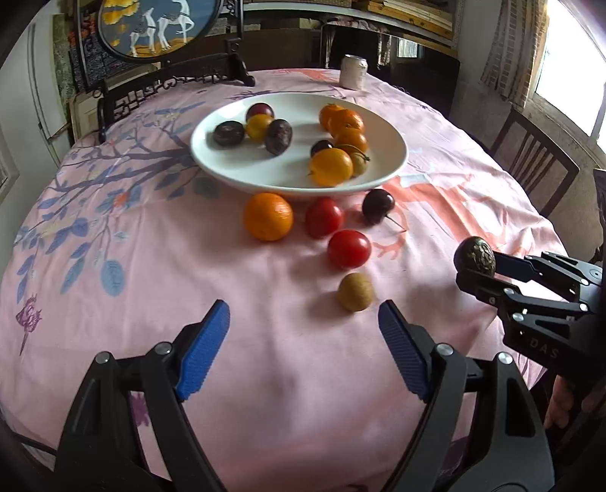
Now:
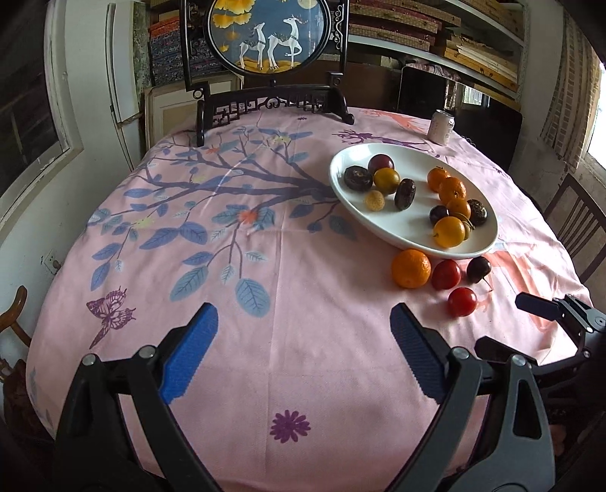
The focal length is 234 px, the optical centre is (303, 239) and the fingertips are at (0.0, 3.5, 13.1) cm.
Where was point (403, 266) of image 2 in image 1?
[252, 214]
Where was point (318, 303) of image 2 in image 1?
[166, 273]
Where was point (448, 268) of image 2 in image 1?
[321, 208]
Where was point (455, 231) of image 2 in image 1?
[336, 163]
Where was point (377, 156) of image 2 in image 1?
[253, 107]
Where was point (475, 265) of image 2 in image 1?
[371, 202]
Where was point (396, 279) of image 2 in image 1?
[252, 232]
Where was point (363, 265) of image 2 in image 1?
[219, 223]
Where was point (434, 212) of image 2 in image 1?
[315, 149]
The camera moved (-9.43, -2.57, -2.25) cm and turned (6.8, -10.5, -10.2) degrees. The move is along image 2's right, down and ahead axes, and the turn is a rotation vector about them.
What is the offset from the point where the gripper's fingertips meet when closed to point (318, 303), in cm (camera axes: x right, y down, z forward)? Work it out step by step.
Match in image 1: (166, 273)
Lens distortion: too large to triangulate
Depth by eye ≈ 19.4 cm
Right of the camera ≈ 1.3 cm
Down from the camera ≈ 5.5 cm
From the fingertips = (right, down, depth) - fingertips = (1.3, 5.5, 19.4) - (0.0, 3.5, 13.1) = (1.3, 2.0, 6.3) cm
If I closed now, would that point be between the fingertips? no
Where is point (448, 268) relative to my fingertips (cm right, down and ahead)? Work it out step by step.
Match in image 1: (321, 208)
Lens distortion: too large to triangulate
Depth by eye ≈ 19.4 cm
Right of the camera ≈ 14.2 cm
Down from the camera ≈ 2.8 cm
From the fingertips = (right, down, depth) - fingertips = (14.2, 2.8, 19.4) - (0.0, 3.5, 13.1) = (14.2, -0.7, 6.3) cm
If I closed now, would that point be between the fingertips? no
